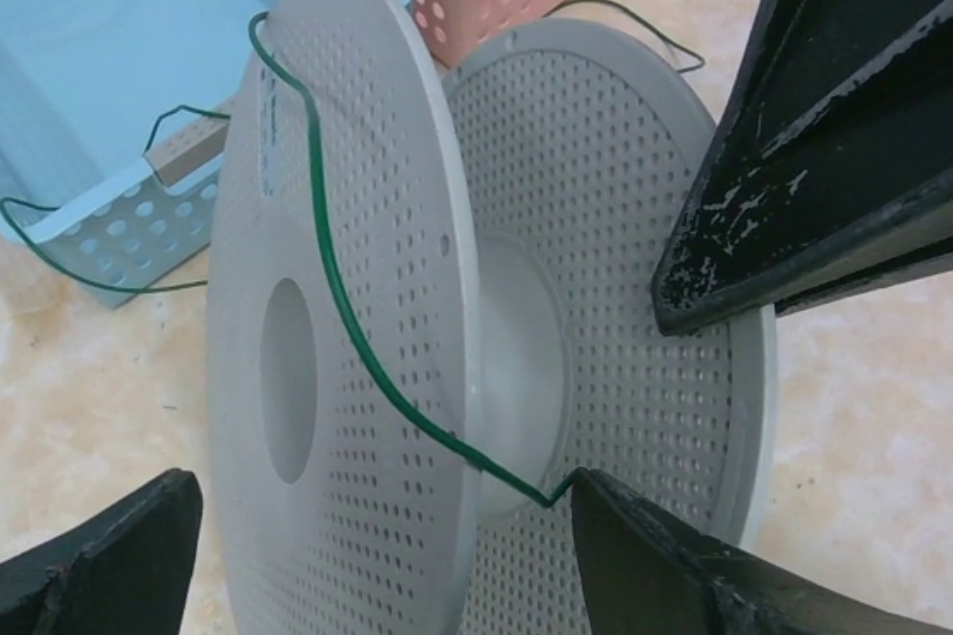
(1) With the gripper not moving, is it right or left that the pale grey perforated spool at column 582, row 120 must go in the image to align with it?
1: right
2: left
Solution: 2
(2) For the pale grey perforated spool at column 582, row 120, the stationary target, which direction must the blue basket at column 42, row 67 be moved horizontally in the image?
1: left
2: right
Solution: 2
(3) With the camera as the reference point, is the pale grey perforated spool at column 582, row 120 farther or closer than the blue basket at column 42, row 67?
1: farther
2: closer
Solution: 2
